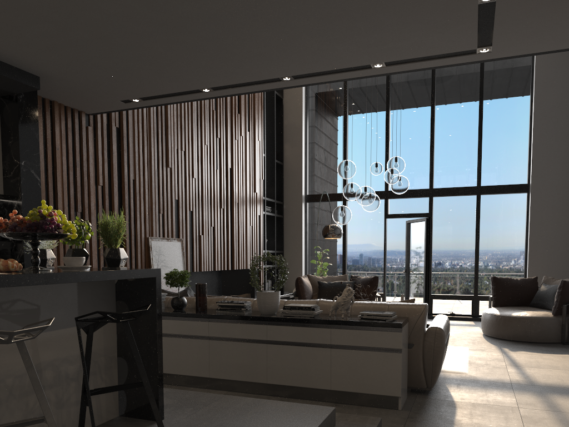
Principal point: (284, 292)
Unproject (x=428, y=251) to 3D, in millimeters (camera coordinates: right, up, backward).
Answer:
(2830, 810, -9581)

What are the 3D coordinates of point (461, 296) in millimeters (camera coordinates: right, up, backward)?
(3395, -75, -9331)

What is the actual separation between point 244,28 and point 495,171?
24.1 feet

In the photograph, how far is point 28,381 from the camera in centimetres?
238

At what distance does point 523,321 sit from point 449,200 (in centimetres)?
338

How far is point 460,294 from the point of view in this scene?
30.9 ft

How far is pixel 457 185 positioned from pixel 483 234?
1063mm

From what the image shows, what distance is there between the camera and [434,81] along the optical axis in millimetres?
9234

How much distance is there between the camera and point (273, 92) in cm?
973

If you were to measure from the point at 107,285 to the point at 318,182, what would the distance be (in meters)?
7.97

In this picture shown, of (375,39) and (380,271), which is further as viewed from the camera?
(380,271)

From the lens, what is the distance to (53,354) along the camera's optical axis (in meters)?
2.51

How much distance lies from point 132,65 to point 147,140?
2172 mm

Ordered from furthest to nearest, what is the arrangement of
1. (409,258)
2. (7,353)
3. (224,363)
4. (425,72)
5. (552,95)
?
(409,258), (425,72), (552,95), (224,363), (7,353)

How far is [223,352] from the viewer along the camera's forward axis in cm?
439

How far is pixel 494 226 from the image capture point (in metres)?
9.13

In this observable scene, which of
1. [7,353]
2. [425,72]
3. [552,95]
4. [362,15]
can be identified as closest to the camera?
[7,353]

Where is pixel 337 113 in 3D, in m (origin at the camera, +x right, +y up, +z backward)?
(1.10, 3.70, -10.05)

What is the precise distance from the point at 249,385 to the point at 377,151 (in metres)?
6.94

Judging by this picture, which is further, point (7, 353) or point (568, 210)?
point (568, 210)

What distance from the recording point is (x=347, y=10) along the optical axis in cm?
283

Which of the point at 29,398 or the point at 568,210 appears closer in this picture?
the point at 29,398

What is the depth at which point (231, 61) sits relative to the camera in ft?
11.7
